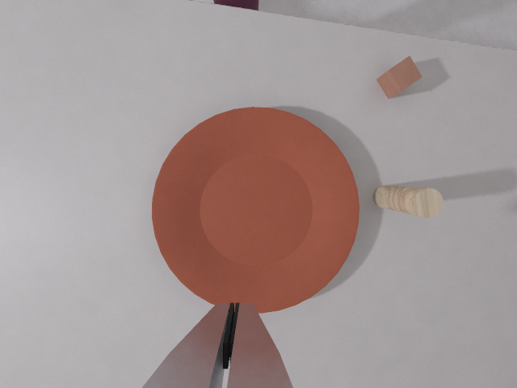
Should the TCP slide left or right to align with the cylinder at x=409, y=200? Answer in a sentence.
Compared with the jaws, the cylinder at x=409, y=200 is off to the right.
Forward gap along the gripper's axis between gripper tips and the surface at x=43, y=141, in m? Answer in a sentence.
The gripper's remaining advance to be level with the surface at x=43, y=141 is 0.168 meters.
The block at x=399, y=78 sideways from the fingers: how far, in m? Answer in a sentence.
Taken left-right from the claw, the block at x=399, y=78 is located 0.173 meters right.
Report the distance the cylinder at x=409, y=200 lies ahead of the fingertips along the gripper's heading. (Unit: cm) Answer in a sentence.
The approach depth from the fingertips to the cylinder at x=409, y=200 is about 10.3 centimeters.
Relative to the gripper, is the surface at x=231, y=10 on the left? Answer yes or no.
yes
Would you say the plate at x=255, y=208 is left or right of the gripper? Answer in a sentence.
To bring the tool in line with the plate at x=255, y=208, nudge it right.
